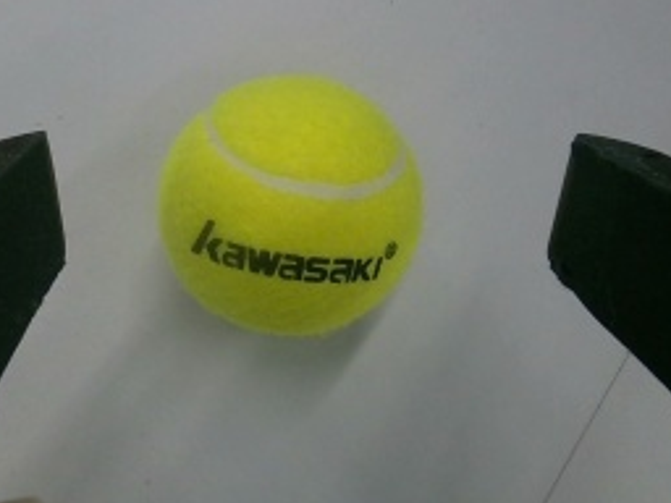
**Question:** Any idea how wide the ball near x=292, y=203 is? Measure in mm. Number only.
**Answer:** 60

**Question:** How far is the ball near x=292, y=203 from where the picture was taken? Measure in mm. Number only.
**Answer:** 118

